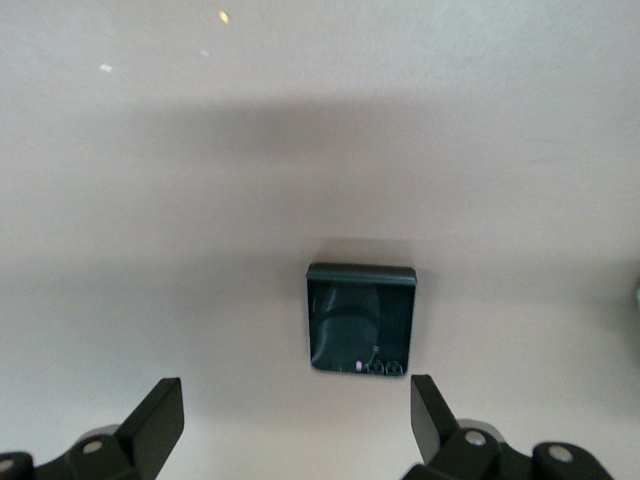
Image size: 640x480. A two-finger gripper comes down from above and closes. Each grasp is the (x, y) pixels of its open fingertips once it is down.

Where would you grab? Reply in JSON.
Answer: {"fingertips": [[295, 316], [425, 325]]}

